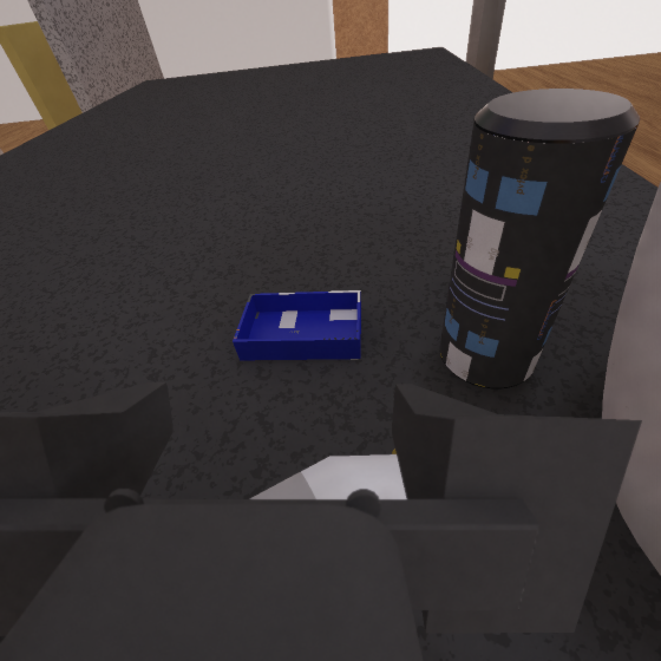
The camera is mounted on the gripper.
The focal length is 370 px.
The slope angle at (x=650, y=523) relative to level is 74 deg.
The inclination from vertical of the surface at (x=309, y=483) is 63 deg.
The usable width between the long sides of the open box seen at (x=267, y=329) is 2 inches.
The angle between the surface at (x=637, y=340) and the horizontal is 81 deg.
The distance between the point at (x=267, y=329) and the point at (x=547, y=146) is 7 inches.
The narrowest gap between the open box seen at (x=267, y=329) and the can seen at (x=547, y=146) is 2 inches.
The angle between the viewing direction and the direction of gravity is 47 deg.
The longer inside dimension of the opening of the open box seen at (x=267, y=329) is 3 inches.
